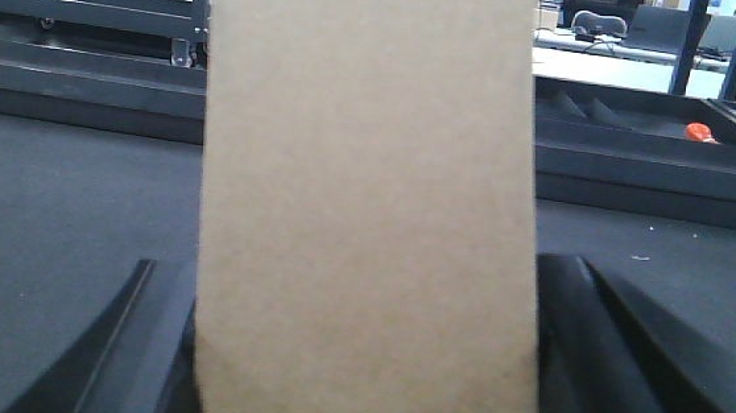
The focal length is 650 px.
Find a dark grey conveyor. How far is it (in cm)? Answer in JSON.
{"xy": [54, 209], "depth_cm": 71.7}
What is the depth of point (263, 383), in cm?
9.2
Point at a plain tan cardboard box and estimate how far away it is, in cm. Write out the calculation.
Pixel: (368, 131)
Opposite edges: (205, 143), (533, 143)
Apparent span = 533 - 205 = 328 px
Actual span: about 4.9 cm
Depth = focal length * actual span / apparent span = 650 * 4.9 / 328 = 9.7 cm
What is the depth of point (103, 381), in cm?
7.8
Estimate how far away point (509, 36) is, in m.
0.099
